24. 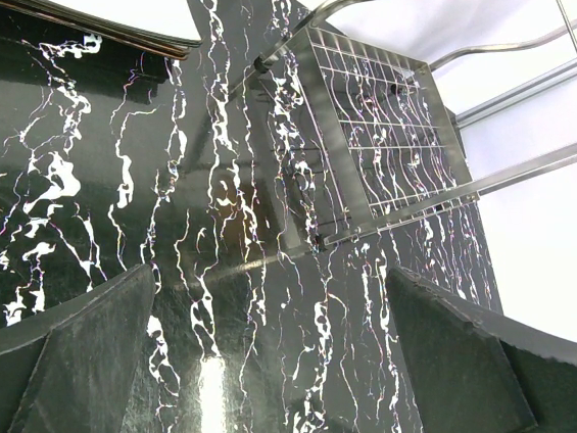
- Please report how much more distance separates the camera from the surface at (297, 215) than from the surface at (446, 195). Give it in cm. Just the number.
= 11
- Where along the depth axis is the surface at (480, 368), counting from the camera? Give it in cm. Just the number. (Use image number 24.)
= 8
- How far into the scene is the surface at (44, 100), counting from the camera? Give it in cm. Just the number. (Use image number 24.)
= 33
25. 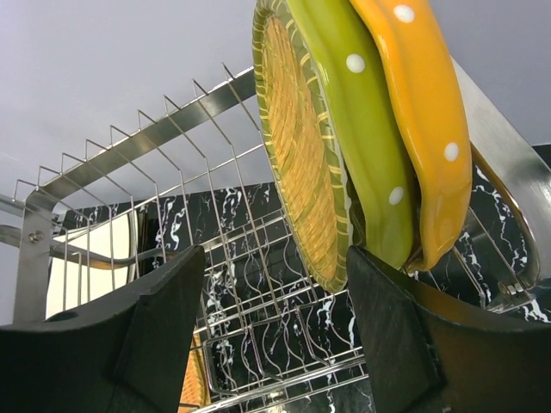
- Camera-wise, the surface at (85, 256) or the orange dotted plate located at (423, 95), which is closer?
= orange dotted plate located at (423, 95)
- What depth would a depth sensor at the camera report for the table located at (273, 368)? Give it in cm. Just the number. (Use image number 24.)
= 41
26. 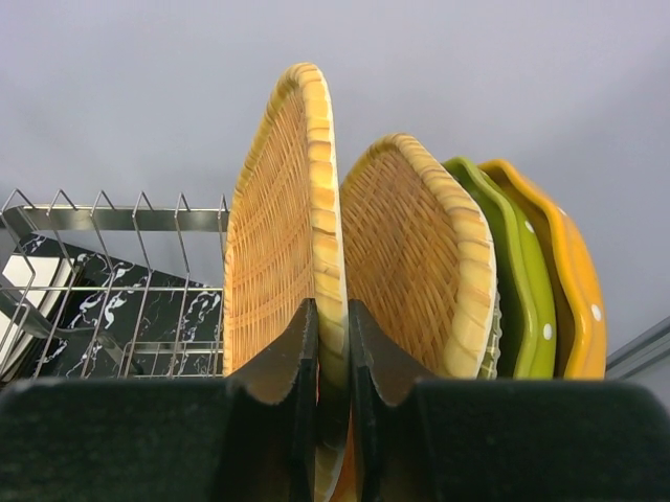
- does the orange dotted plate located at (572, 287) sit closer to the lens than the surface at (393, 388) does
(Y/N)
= N.
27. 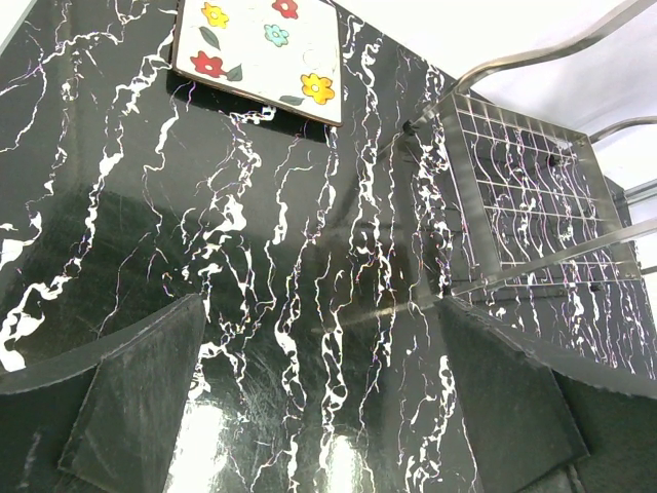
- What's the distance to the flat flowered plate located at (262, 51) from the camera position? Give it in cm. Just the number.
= 49
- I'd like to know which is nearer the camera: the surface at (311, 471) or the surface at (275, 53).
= surface at (311, 471)
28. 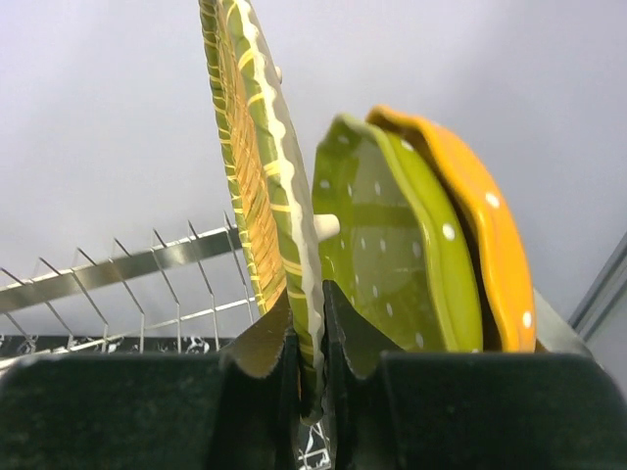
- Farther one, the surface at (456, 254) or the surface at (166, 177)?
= surface at (166, 177)
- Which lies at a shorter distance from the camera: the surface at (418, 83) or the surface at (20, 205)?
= surface at (418, 83)
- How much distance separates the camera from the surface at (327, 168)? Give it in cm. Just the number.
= 26
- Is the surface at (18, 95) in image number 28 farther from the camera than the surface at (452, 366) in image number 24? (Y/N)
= Y.
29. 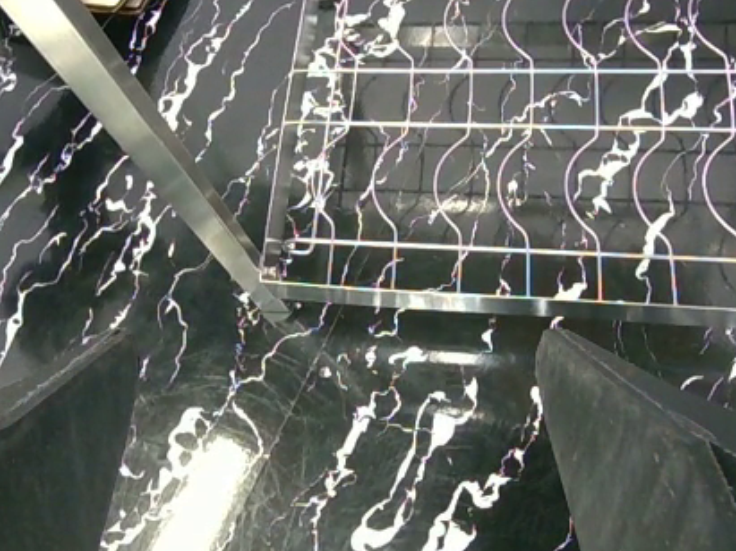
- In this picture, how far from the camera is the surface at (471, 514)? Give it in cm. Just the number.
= 40
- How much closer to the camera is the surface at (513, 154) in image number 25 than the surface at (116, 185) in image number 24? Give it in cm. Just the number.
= 21
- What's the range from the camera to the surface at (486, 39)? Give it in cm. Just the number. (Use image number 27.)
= 64
